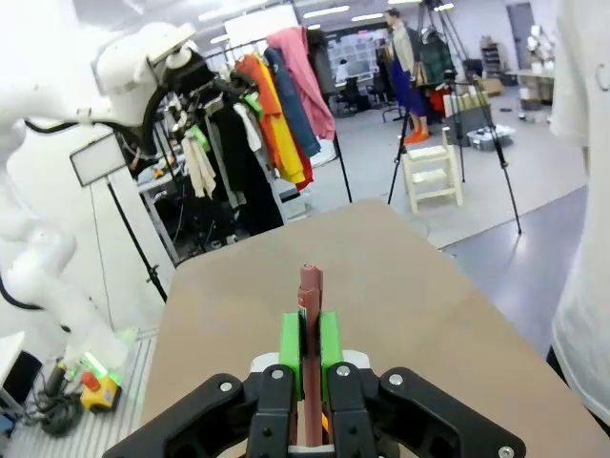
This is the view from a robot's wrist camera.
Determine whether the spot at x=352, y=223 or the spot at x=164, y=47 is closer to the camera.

spot at x=164, y=47

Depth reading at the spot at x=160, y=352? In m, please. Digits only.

0.614

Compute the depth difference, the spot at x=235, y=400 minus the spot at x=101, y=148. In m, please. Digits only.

-0.867

